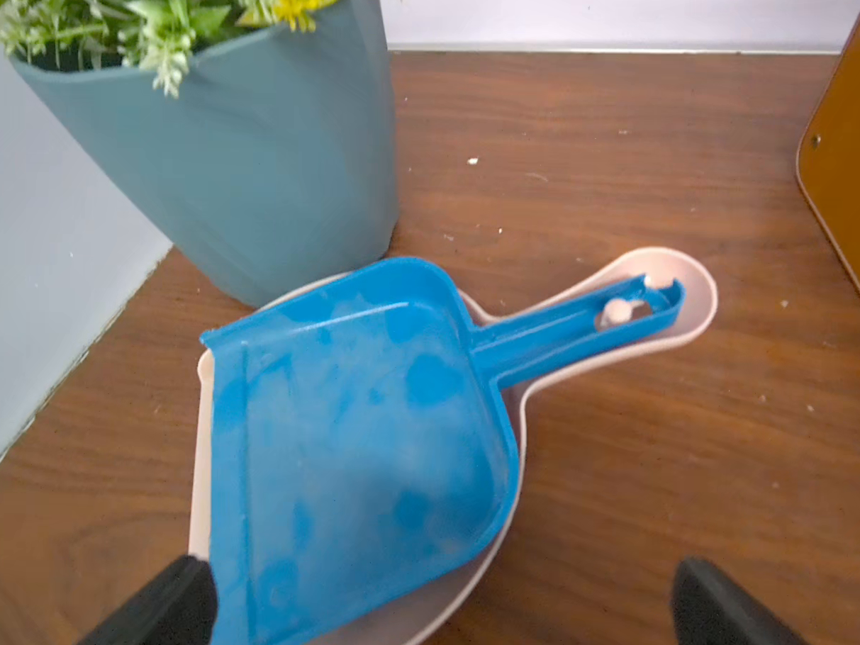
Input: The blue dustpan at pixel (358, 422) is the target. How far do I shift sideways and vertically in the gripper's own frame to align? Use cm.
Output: Left 2.9 cm, down 3.7 cm.
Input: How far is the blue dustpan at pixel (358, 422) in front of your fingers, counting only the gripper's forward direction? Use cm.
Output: 7.8 cm.
